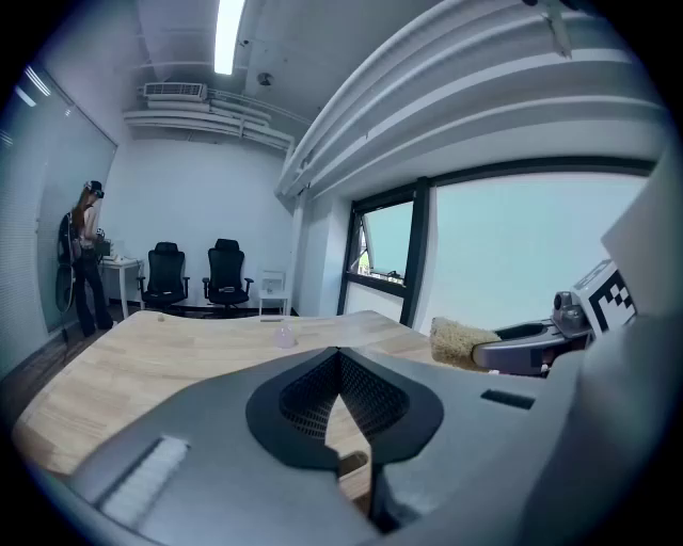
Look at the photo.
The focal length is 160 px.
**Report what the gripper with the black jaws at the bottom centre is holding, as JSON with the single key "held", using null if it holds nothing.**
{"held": null}

**Determine whether pixel (x=232, y=237) is located at a distance greater than 4.2m from the camera.**
No

**How much is the distance from pixel (x=232, y=237) to the scrubber at (x=459, y=342)? I need it in m.**
2.75m

**How far is pixel (x=241, y=169) from pixel (x=257, y=182)? I need it in m.**
0.35m

**Does pixel (x=447, y=352) lie beyond 0.35m of the camera?**
No

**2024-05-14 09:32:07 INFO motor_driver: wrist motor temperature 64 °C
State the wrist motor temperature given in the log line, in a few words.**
64 °C

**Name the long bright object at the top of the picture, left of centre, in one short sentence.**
It is a ceiling light.

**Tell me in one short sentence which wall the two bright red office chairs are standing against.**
The two office chairs are black, not red, and they stand against the white back wall.

